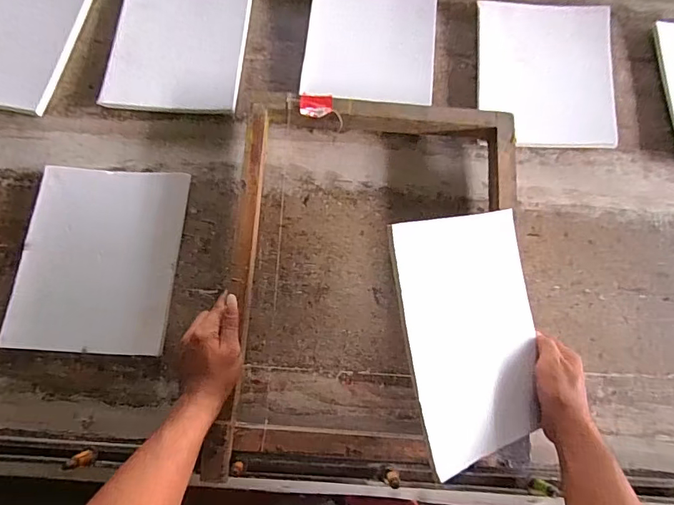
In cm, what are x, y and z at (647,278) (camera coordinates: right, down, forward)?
(46.0, 3.9, 66.7)

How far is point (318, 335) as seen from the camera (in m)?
0.63

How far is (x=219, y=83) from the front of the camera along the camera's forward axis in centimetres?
71.6

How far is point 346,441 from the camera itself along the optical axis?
1.819 feet

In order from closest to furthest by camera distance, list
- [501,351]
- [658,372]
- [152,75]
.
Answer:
1. [501,351]
2. [658,372]
3. [152,75]

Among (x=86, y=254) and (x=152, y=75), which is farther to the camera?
(x=152, y=75)

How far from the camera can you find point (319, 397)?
23.81 inches

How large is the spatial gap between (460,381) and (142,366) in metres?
0.42

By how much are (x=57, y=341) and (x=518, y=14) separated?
87.0cm

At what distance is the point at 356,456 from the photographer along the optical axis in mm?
552

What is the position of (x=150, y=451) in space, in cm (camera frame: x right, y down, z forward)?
(-18.7, 20.1, 44.0)

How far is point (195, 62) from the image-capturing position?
2.366ft

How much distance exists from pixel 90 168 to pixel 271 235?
11.53 inches

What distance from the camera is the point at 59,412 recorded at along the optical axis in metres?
0.58

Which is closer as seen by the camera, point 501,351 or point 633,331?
point 501,351

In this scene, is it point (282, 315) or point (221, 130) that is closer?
point (282, 315)

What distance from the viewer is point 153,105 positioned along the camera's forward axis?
698 mm

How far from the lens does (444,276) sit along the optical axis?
20.20 inches

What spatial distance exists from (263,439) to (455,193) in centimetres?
45.3

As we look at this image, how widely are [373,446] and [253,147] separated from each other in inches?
17.20

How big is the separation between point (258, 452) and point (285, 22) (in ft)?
2.20

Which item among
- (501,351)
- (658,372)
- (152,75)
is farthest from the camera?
(152,75)

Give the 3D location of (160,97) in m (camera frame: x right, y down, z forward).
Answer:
(-0.278, -0.246, 0.699)
